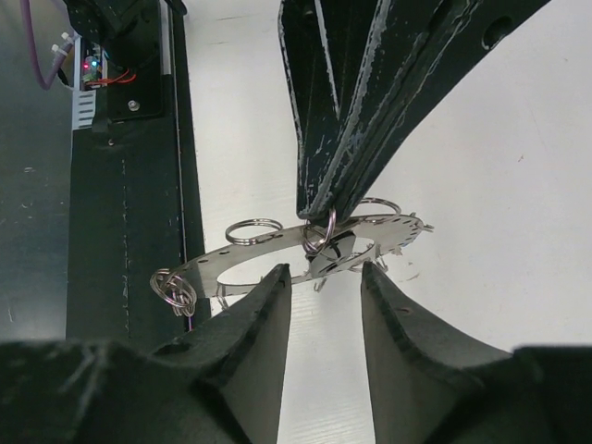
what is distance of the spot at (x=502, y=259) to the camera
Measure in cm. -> 45.3 cm
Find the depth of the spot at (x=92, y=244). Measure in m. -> 0.484 m
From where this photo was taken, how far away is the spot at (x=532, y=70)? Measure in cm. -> 52.8 cm
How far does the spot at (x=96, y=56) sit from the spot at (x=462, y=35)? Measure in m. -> 0.566 m
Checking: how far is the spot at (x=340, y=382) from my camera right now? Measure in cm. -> 42.4 cm
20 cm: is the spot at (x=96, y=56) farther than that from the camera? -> yes
